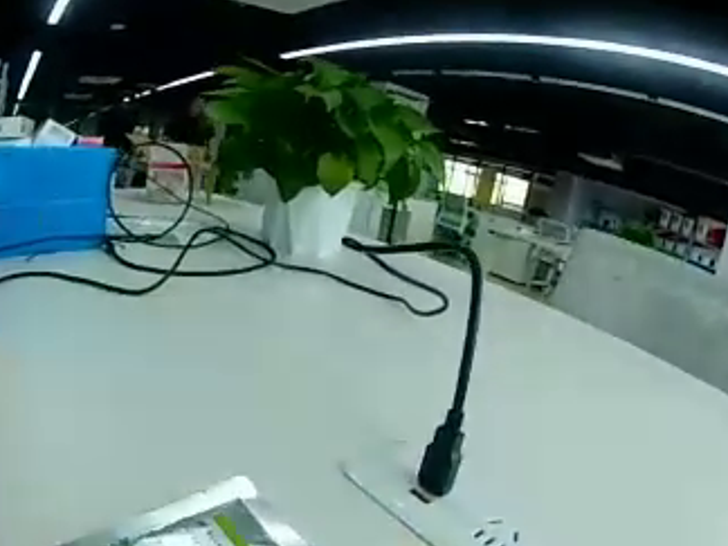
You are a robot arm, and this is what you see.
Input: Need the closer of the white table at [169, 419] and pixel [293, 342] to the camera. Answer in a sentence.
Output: Weighing the white table at [169, 419] against pixel [293, 342] for camera distance, the nearer is the white table at [169, 419].
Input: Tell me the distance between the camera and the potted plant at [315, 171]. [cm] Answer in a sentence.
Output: The potted plant at [315, 171] appears at a camera distance of 63.7 cm.
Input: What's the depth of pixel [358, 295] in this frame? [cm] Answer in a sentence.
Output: The picture puts pixel [358, 295] at a depth of 55.9 cm.
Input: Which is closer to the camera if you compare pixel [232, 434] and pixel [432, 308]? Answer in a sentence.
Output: Depth-wise, of pixel [232, 434] and pixel [432, 308], the nearer is pixel [232, 434].
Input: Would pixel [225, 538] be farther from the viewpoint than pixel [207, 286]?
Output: No.
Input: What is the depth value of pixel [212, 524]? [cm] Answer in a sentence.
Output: Seen from the camera, pixel [212, 524] lies at a depth of 16.4 cm.
